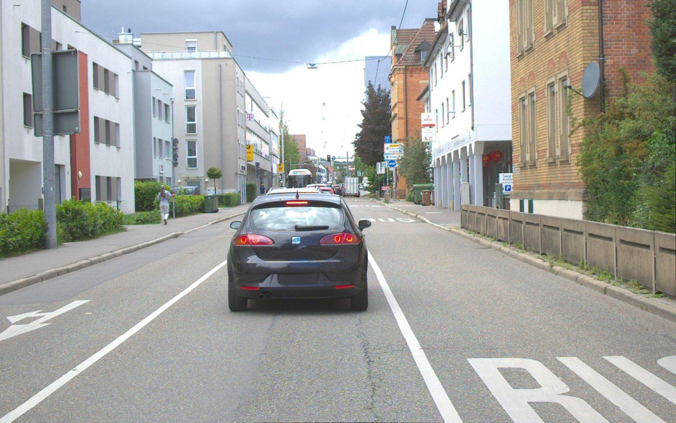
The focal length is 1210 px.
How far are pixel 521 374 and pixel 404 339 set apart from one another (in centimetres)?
236

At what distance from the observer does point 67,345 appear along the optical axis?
1240 centimetres

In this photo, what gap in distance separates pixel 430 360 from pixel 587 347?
5.83 feet

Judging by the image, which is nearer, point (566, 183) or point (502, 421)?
point (502, 421)

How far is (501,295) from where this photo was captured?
16.8m

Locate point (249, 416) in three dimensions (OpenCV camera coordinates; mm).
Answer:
(-592, 1420, 8264)

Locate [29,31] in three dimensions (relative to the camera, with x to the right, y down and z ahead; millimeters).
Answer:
(-11961, -6807, 47113)

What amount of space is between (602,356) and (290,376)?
3.01 m

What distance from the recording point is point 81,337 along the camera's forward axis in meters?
13.1

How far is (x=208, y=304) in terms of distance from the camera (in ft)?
52.6

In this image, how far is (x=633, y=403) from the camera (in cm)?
875

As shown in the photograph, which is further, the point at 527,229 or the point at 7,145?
the point at 7,145

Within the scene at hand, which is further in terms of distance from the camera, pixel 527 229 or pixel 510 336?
pixel 527 229

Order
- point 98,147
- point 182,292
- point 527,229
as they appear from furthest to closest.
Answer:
point 98,147 > point 527,229 > point 182,292

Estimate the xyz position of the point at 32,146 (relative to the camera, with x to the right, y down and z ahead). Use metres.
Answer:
(-11.83, -2.36, 47.09)

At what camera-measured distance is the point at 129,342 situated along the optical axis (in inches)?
487

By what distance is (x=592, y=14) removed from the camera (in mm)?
27695

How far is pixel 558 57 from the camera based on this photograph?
3236 centimetres

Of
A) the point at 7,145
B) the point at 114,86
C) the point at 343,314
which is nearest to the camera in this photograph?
the point at 343,314

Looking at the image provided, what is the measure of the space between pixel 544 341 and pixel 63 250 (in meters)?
18.8

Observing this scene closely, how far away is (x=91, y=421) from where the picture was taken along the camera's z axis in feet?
26.9

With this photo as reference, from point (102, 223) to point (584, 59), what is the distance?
1540cm

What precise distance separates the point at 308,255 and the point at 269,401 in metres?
5.22
